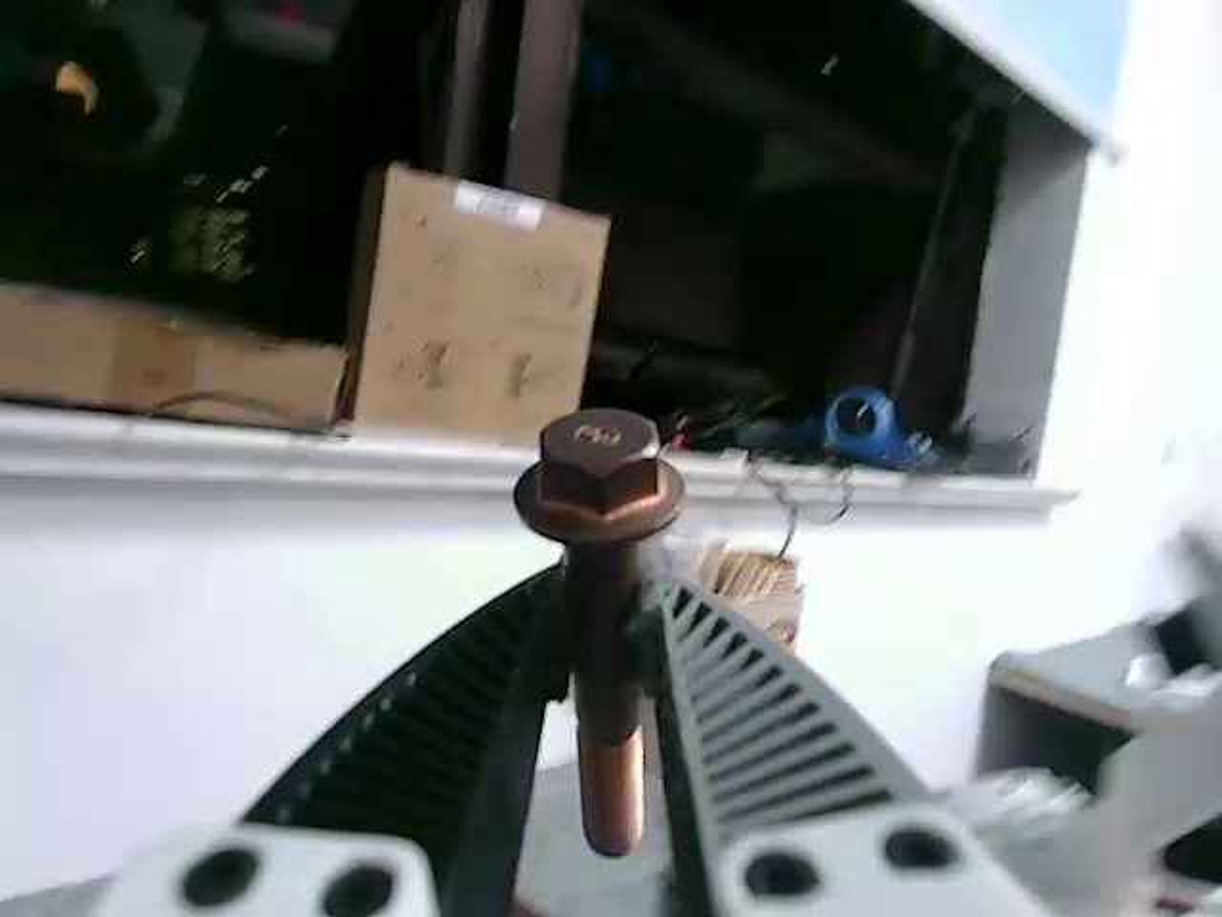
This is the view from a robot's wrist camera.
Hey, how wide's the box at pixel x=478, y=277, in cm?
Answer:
I'd put it at 19 cm.
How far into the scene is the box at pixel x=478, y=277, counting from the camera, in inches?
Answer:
Roughly 25 in from the viewpoint.
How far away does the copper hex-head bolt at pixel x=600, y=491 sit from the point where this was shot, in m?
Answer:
It's roughly 0.11 m from the lens.
